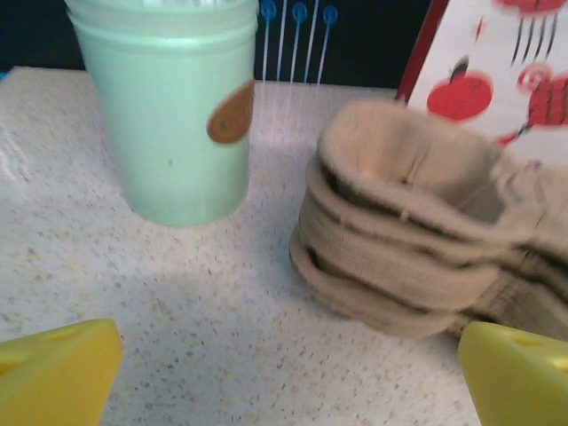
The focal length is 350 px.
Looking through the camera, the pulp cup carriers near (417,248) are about 5.8 in away.
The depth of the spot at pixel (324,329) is 8.7 in.
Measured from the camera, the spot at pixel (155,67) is 7.1 in away.
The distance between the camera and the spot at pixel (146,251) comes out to 9.8 in.
